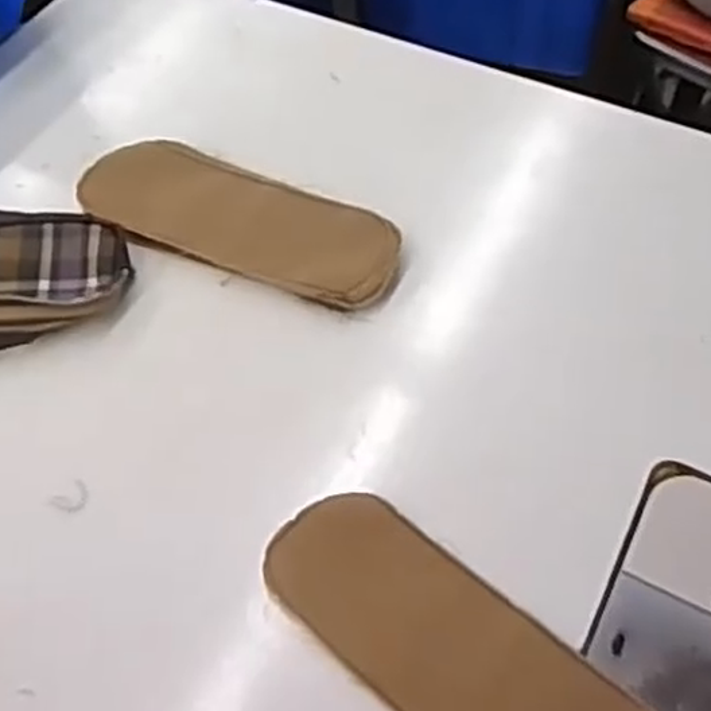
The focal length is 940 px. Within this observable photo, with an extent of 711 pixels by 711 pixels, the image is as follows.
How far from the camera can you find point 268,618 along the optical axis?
1.375ft

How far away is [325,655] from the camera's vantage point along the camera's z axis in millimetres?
411

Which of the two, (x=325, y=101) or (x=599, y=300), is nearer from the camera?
(x=599, y=300)

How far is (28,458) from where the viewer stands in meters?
0.463

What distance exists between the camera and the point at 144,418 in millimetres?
482

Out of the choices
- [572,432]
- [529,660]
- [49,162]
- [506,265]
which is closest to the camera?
[529,660]

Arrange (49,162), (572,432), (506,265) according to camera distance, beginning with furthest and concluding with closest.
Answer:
(49,162)
(506,265)
(572,432)

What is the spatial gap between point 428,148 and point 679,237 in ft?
0.505

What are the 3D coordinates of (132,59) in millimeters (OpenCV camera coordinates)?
(-156, -207, 642)

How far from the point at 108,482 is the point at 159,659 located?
0.090m

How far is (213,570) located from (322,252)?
19.0cm

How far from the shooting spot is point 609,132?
0.581 m

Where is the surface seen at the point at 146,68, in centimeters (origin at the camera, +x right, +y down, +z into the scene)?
(-14.5, -20.0, 63.7)

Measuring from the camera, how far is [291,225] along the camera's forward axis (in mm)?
542

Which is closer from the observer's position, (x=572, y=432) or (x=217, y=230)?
(x=572, y=432)

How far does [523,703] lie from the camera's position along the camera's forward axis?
39.2cm

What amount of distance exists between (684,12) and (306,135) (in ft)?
2.340

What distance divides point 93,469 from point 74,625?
75mm

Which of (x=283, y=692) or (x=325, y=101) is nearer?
(x=283, y=692)

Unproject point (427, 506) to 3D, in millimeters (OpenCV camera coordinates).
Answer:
(34, 71, 455)

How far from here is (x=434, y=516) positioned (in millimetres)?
453

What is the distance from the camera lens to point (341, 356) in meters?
0.502

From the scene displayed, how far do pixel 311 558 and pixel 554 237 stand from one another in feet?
0.764
